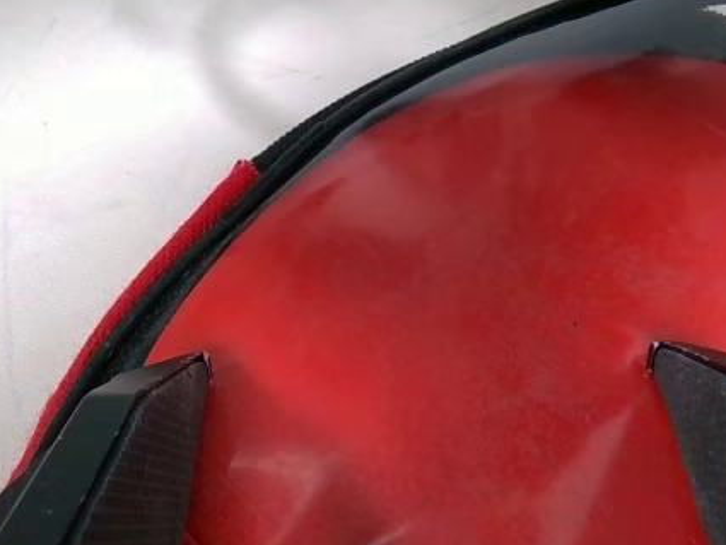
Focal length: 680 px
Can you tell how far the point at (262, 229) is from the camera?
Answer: 11.7 cm.
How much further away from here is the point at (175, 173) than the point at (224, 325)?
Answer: 3.7 cm.
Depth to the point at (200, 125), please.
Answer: 15.3 cm.
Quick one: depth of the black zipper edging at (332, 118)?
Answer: 13.0 cm.
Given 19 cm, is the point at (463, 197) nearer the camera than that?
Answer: Yes.
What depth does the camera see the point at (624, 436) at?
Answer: 9.6 cm.
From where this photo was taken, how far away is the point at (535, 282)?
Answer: 11.0 cm.
